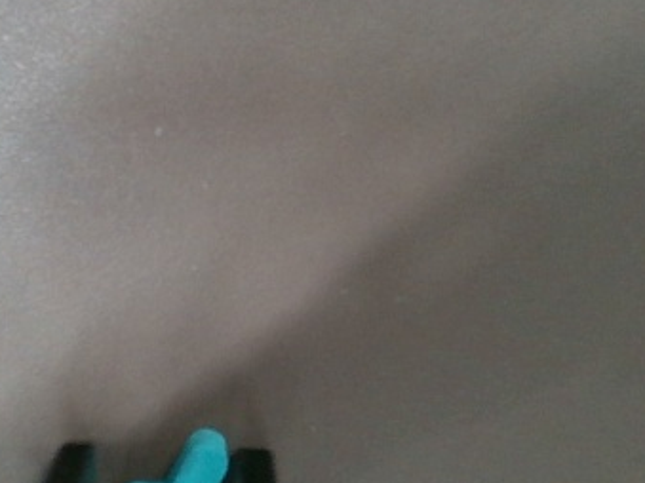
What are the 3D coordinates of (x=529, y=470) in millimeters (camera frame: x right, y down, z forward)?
(44, 50, 168)

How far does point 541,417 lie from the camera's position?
0.543 feet

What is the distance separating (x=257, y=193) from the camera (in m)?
0.15

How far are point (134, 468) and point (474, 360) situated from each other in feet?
0.25

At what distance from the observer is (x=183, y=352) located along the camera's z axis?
5.95 inches

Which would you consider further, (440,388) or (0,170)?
(440,388)

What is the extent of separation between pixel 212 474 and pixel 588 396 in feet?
0.27

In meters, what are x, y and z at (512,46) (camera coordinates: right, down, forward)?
(0.037, -0.038, 0.150)

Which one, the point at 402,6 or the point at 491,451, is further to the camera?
the point at 491,451

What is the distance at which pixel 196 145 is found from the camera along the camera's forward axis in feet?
0.47

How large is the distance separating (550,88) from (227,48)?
65 millimetres

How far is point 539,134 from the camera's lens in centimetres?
15.4

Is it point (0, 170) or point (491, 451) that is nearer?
point (0, 170)

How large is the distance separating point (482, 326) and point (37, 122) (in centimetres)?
10.0

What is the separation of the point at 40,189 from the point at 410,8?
0.08 metres

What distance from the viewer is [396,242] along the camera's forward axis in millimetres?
153

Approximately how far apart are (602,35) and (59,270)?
117 millimetres

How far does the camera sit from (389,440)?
0.16 metres

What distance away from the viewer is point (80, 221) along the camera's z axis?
14.3 cm

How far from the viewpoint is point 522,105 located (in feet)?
0.50

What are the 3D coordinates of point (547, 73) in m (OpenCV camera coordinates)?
(0.044, -0.033, 0.152)
